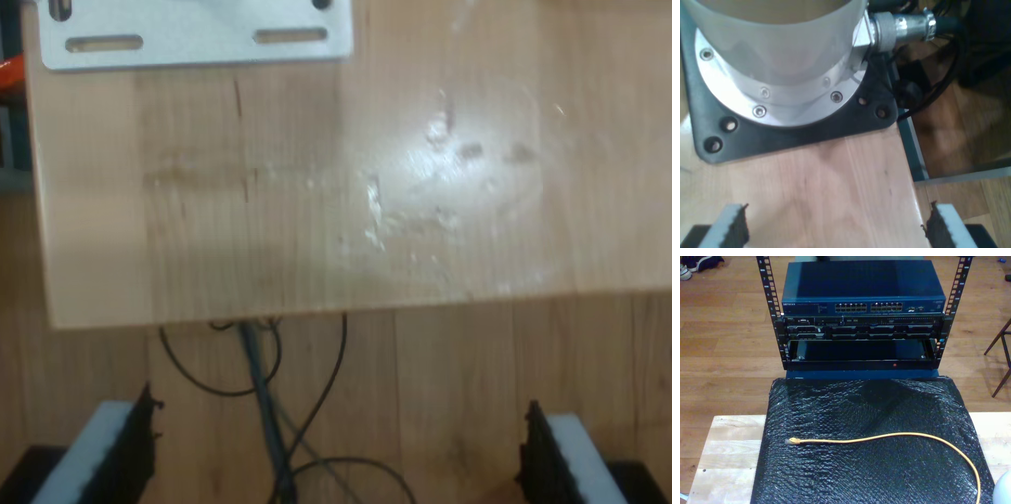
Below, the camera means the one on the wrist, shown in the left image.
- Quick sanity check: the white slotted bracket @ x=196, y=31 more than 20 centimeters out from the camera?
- Yes.
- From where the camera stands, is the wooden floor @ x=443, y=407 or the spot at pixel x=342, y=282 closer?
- The spot at pixel x=342, y=282.
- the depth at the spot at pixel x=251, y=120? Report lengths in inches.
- 11.1 inches.
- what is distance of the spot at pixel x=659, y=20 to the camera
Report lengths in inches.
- 11.4 inches.
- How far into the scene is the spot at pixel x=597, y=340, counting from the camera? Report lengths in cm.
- 115.7 centimeters.
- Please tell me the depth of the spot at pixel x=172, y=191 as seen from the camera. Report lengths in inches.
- 11.1 inches.
